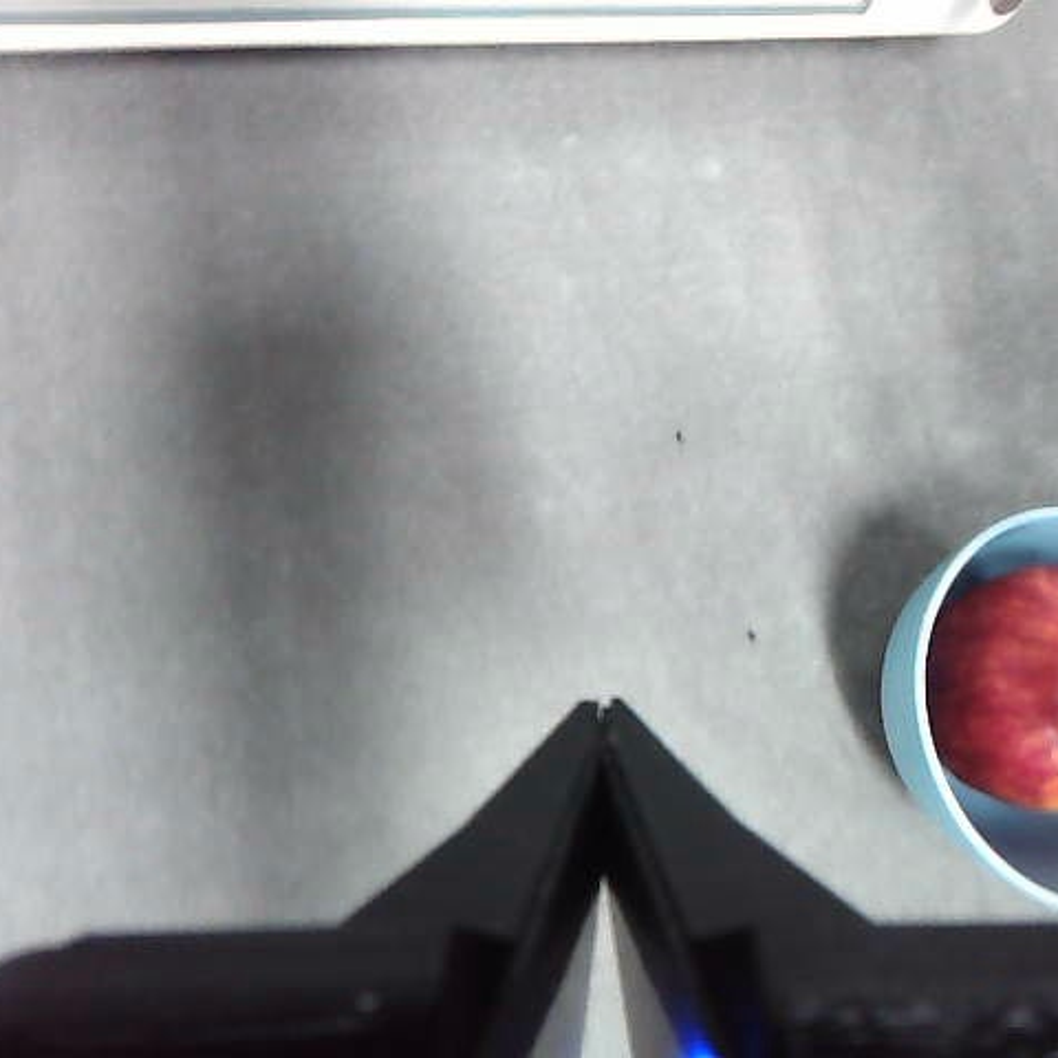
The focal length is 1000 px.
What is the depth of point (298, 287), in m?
0.328
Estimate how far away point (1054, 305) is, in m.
0.404
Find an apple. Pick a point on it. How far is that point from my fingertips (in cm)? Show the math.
Where the fingertips would meet: at (608, 771), depth ≈ 12.3 cm
Apple: at (1052, 671), depth ≈ 29.3 cm
Ahead = object depth - fingertip depth = 29.3 - 12.3 = 17.0 cm
Right of the fingertips ≈ 13.1 cm
Down from the fingertips ≈ 1.1 cm
Total distance = √(ahead² + right² + down²) = √(17.0² + 13.1² + 1.1²) = 21.5 cm
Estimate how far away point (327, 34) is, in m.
0.317
